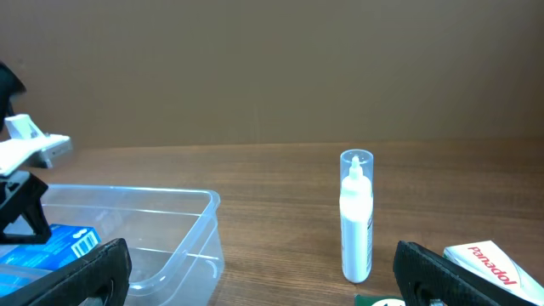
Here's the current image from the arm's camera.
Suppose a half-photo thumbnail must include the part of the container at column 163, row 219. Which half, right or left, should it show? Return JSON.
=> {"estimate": "left"}
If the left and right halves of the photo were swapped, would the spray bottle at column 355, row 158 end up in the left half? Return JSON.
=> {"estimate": "yes"}
